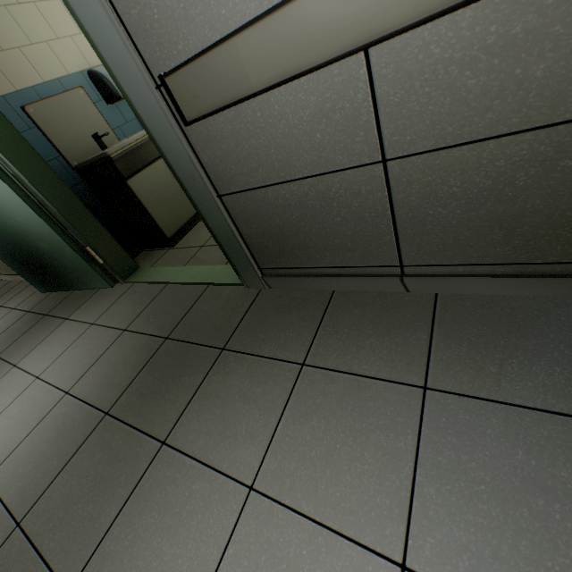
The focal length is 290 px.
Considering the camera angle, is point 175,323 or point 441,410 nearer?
point 441,410

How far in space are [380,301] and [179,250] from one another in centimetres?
214

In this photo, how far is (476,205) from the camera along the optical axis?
99 centimetres

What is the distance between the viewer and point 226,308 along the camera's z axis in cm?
183

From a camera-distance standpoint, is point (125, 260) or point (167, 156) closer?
point (167, 156)

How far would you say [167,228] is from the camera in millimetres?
2857

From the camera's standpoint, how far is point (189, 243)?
2.87m

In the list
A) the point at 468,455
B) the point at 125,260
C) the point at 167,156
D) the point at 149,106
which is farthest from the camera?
the point at 125,260

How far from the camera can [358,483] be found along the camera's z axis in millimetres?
894

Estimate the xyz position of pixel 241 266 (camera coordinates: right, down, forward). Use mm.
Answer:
(-271, -118, 1751)

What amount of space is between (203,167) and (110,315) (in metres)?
1.68

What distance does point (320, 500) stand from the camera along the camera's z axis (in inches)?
35.3

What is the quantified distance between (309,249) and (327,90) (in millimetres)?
698

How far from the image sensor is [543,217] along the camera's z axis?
934 millimetres

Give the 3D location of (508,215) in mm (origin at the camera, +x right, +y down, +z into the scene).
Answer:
(756, -239, 973)

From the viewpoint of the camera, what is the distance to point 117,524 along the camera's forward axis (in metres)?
1.08

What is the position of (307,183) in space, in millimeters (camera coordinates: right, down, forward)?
(88, -428, 1197)

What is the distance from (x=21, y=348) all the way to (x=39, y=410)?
116 cm

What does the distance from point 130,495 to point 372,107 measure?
1.69m

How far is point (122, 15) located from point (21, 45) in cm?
230

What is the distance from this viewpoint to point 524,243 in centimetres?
102

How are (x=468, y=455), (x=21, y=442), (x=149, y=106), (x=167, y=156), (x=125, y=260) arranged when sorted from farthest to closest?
(x=125, y=260) → (x=21, y=442) → (x=167, y=156) → (x=149, y=106) → (x=468, y=455)

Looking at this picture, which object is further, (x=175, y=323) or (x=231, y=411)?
(x=175, y=323)
